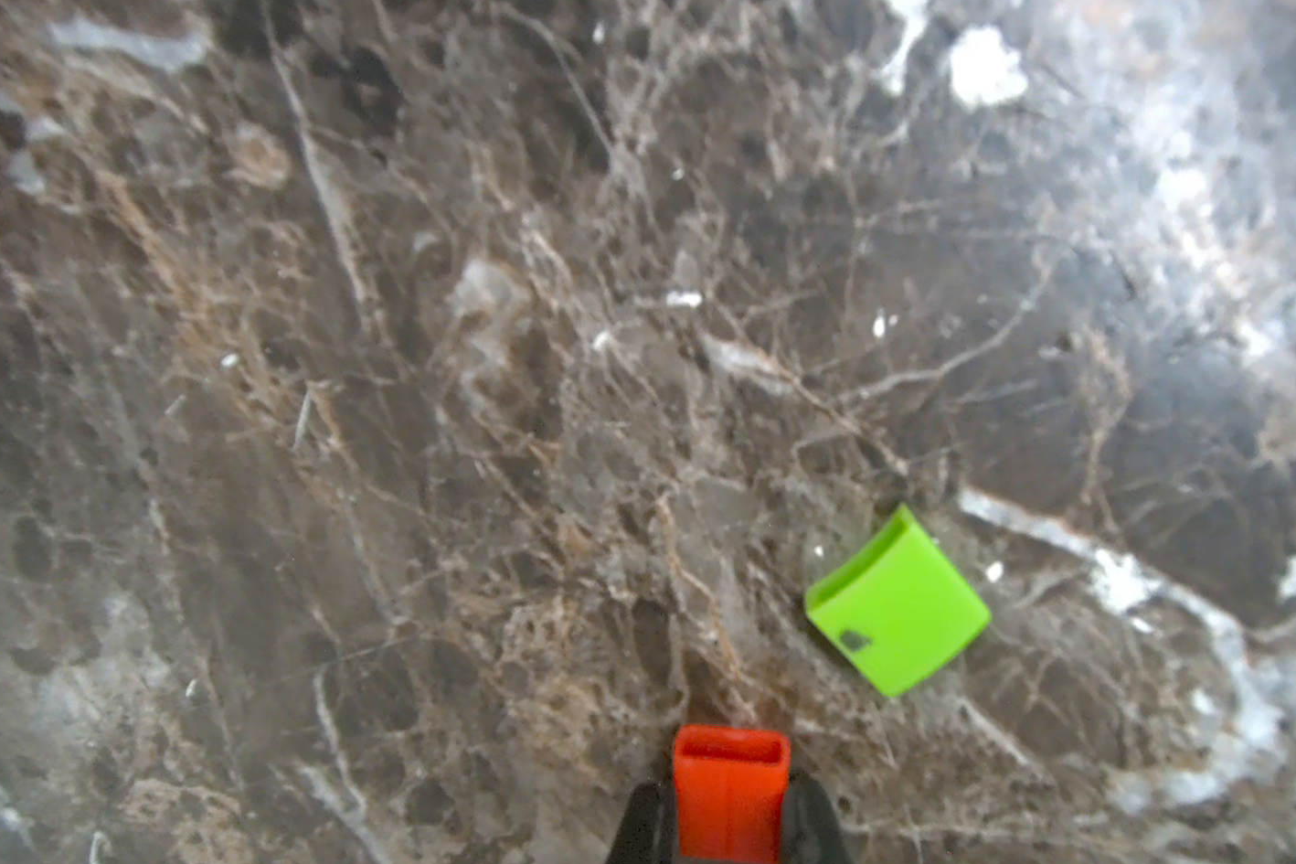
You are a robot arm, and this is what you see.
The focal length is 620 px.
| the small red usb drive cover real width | 1.6 cm |
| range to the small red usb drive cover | 9.1 cm |
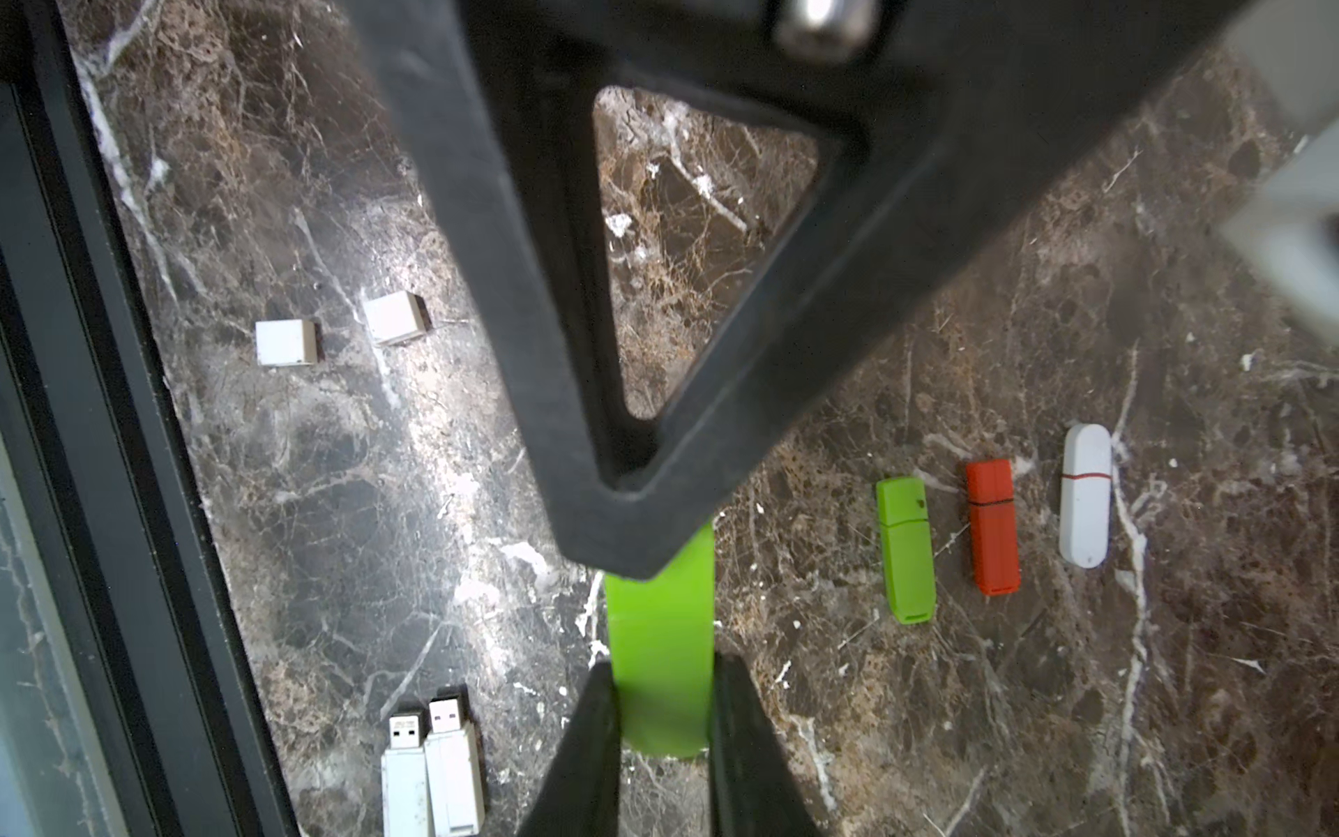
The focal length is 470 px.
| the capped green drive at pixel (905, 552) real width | 2.2 cm |
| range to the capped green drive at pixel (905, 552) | 20.2 cm |
